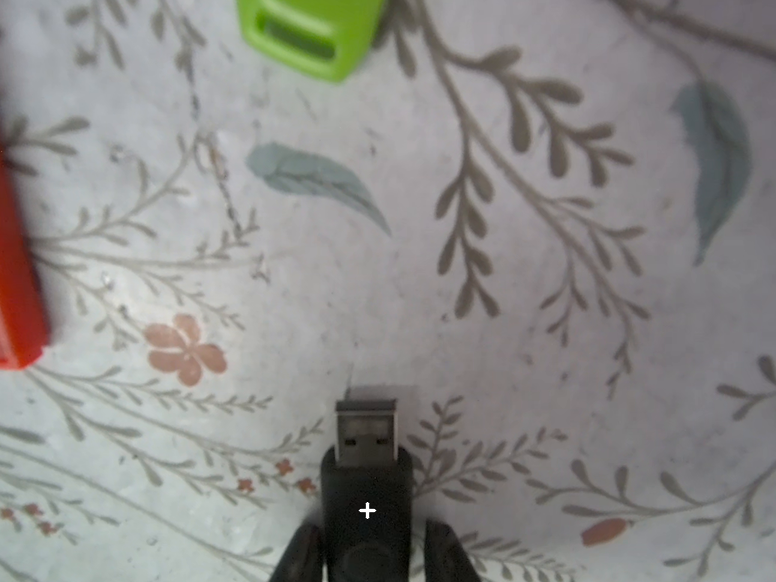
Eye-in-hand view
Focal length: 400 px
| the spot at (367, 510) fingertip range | 17 mm. |
